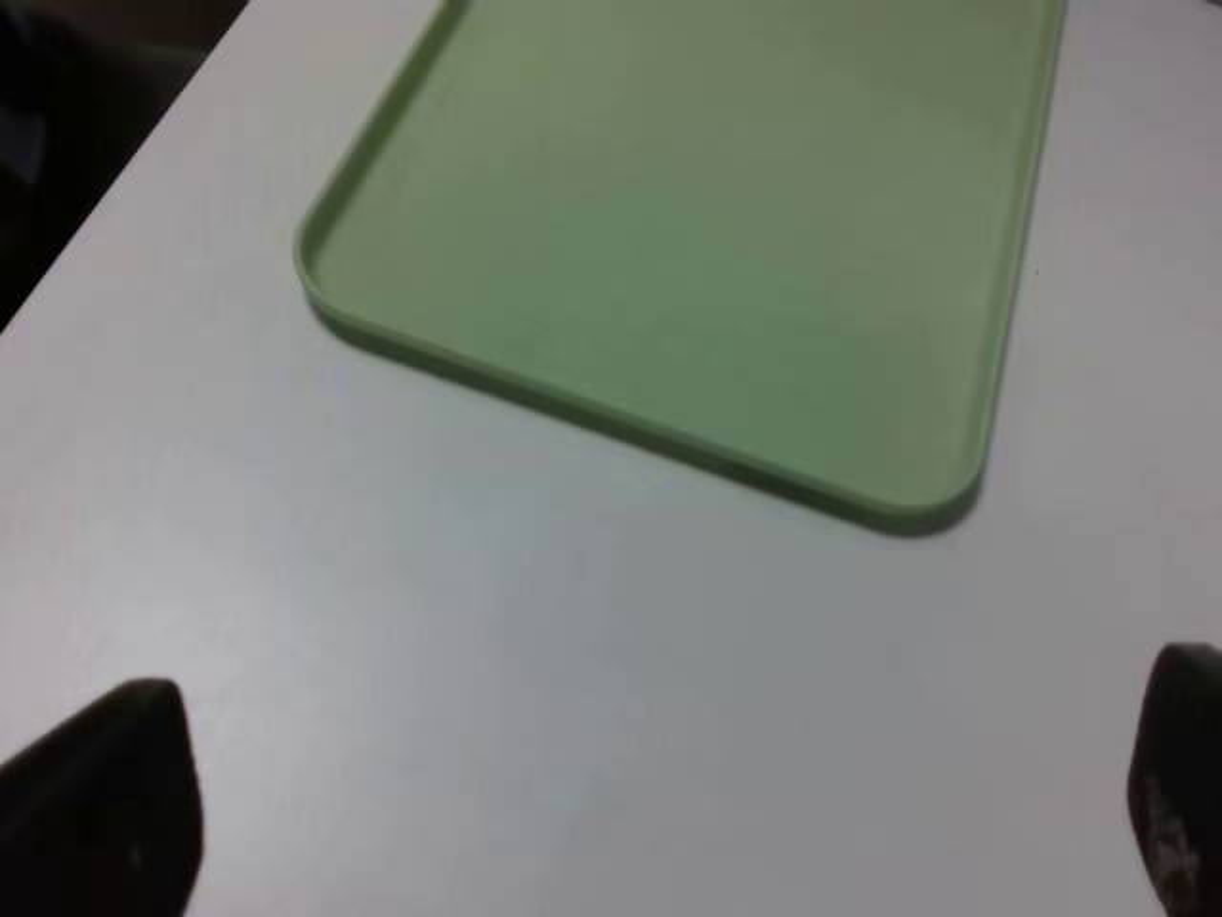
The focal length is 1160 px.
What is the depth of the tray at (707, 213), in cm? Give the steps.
Actual size ≈ 26.4 cm
Opposite edges: (352, 152), (1018, 274)
Size in pixels = √((1018 - 352)² + (274 - 152)²) = 677 px
Depth = focal length · actual size / size in pixels = 1160 · 26.4 / 677 = 45.2 cm
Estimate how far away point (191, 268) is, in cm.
42.4
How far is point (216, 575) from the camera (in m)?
0.365
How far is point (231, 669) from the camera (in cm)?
35.1
